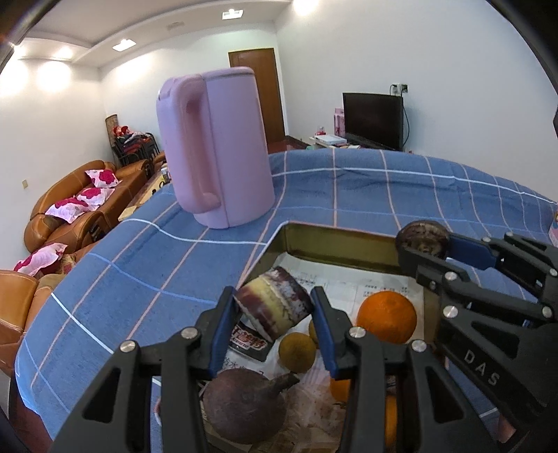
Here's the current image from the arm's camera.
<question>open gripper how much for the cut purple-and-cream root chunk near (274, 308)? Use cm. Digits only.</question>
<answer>2.9</answer>
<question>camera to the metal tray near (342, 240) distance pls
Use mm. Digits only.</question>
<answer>195</answer>
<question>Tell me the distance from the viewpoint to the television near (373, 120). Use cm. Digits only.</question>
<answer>142.1</answer>
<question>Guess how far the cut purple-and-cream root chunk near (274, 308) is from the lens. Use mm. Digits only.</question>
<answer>94</answer>
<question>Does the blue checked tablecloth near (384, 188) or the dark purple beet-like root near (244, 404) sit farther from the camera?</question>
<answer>blue checked tablecloth</answer>
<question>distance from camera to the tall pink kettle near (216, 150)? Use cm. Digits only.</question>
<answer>23.4</answer>
